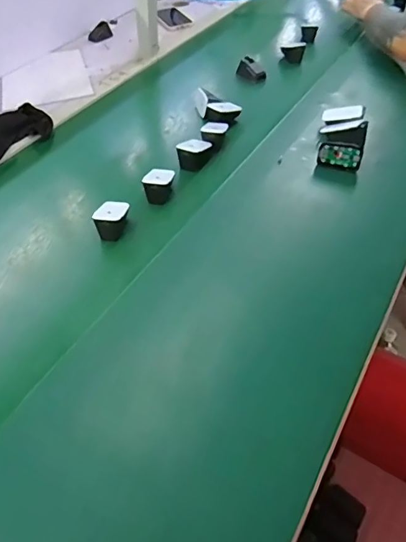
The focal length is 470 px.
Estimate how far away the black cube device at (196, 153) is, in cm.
84.1
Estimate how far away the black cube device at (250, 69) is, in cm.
108.4
